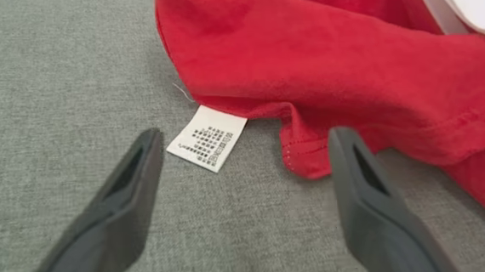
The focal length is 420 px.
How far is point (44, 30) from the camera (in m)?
0.246
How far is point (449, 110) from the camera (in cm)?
16.6
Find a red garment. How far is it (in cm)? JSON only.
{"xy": [307, 44], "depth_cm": 18.6}
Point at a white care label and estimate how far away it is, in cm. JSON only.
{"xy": [205, 142], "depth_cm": 18.7}
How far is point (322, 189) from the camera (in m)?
0.178
